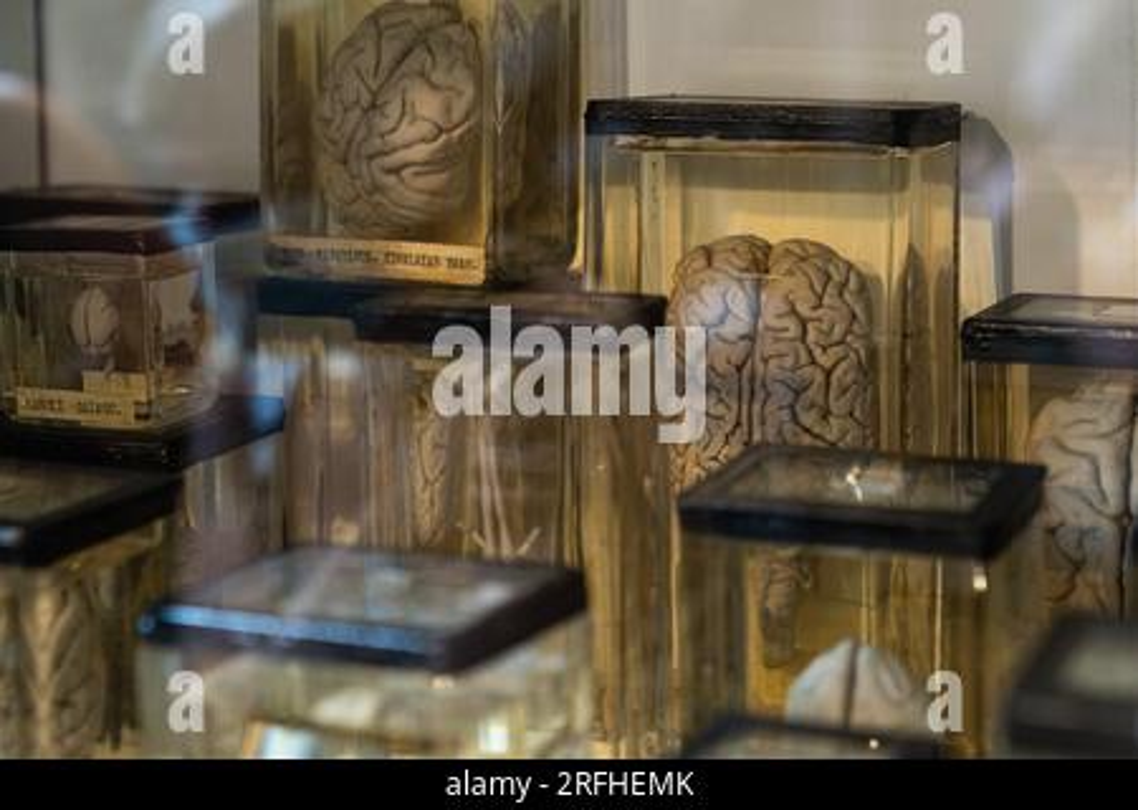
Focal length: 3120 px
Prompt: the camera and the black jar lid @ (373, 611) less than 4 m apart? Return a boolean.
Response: true

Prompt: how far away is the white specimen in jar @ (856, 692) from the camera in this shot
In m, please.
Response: 1.67

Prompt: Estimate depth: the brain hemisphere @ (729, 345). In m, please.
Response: 1.87

